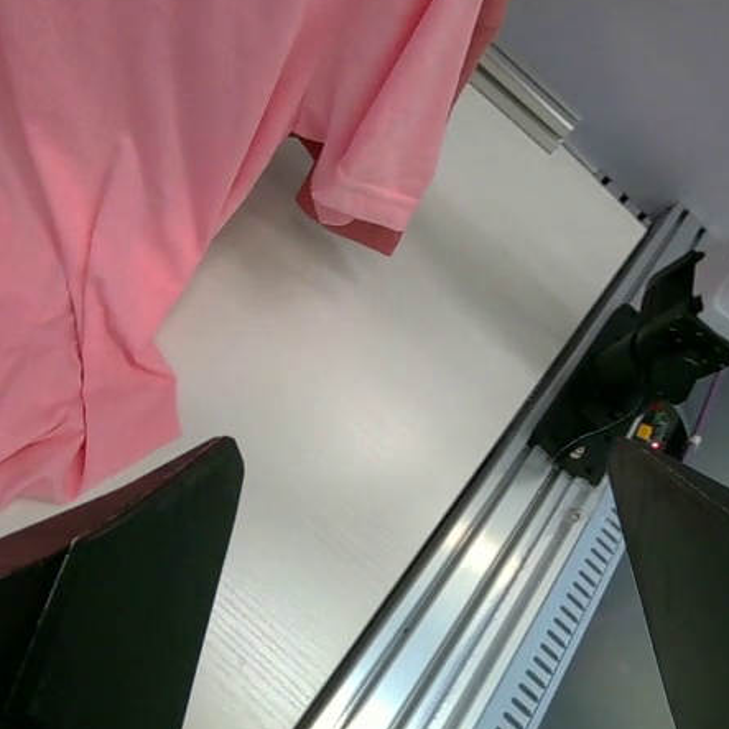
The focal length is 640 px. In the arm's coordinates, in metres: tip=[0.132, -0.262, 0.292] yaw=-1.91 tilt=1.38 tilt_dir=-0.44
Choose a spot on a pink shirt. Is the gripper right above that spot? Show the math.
Pink shirt: at (94, 119)
Going straight down, the gripper lands at: (214, 612)
Gap right in the picture ≈ -0.125 m
Gap up in the picture ≈ 0.247 m
Picture right, in the arm's axes = (cos(yaw), sin(yaw)) = (cos(-1.91), sin(-1.91)) = (-0.333, -0.943)
Picture up, in the arm's axes = (-sin(yaw), cos(yaw)) = (0.943, -0.333)
Move = gap right × picture right + gap up × picture up = -0.125 × (-0.333, -0.943) + 0.247 × (0.943, -0.333) = (0.275, 0.036) m
Target = tip + move = (0.132, -0.262) + (0.275, 0.036) = (0.407, -0.226) m
Distance to move = √(0.275² + 0.036²) = 0.277 m
Lined up (within 0.02 m)? 0.277 ≥ 0.02, so no
